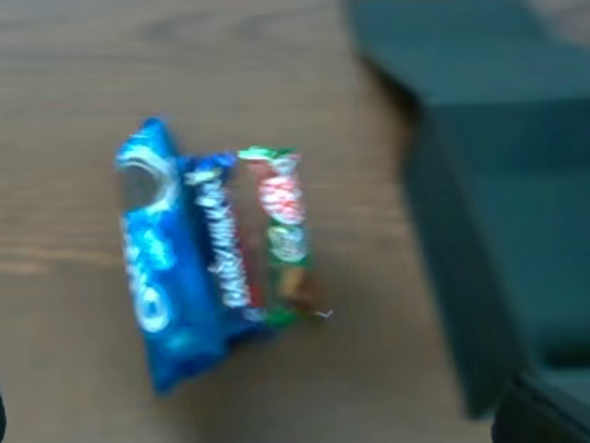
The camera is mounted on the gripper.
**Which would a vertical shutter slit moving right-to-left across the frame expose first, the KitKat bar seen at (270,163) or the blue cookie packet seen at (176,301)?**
the KitKat bar

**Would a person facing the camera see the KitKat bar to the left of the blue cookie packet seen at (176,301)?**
yes

